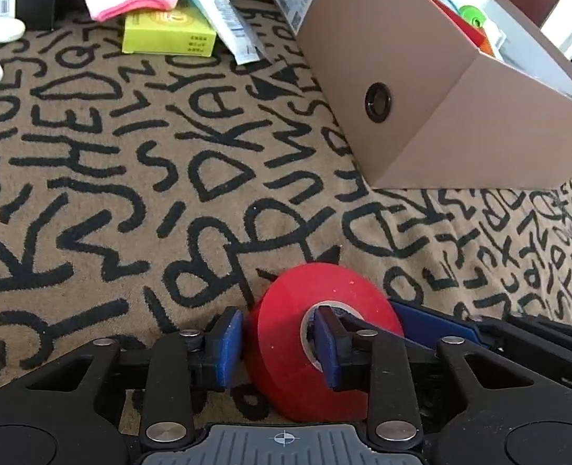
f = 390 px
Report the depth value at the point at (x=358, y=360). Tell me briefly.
Looks like 4.0 inches.

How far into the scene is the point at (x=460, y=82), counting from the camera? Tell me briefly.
Looks like 7.0 inches.

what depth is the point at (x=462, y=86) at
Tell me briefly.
Maybe 7.1 inches.

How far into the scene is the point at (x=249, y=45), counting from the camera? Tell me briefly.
The point at (x=249, y=45) sits about 10.8 inches away.

